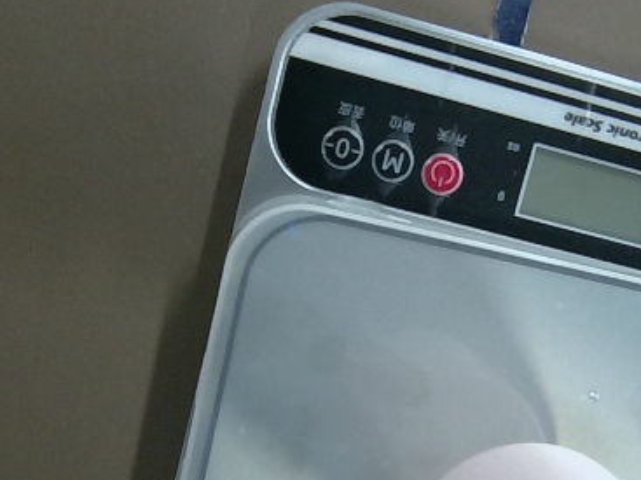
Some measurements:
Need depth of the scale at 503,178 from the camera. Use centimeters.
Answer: Somewhere near 23.1 centimeters.
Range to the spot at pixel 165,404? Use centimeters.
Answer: It's roughly 25.1 centimeters from the lens.
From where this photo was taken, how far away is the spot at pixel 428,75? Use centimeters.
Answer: Close to 22.8 centimeters.
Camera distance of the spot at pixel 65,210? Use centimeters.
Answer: Around 24.4 centimeters.
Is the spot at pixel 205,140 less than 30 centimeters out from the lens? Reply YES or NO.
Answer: YES.
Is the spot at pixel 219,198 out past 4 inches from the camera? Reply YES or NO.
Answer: YES.
